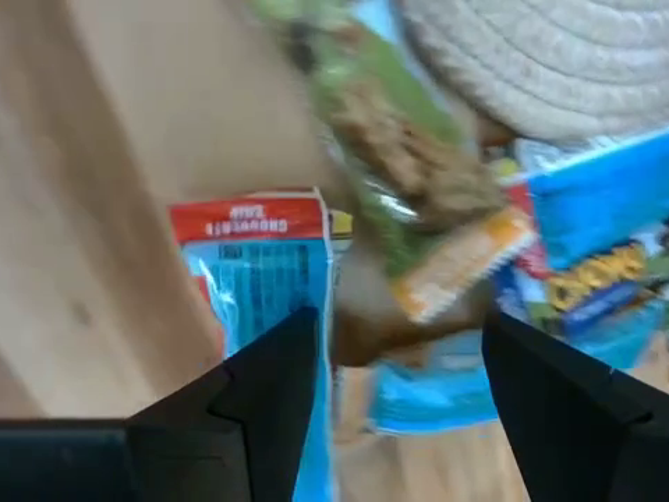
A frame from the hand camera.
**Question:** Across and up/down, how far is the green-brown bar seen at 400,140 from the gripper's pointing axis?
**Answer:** 0.1 inches to the left; 1.8 inches up

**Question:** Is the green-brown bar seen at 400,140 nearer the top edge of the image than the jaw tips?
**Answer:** yes

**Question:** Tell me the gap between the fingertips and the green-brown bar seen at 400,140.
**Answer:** 1.8 inches

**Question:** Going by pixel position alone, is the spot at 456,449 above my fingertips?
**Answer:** no

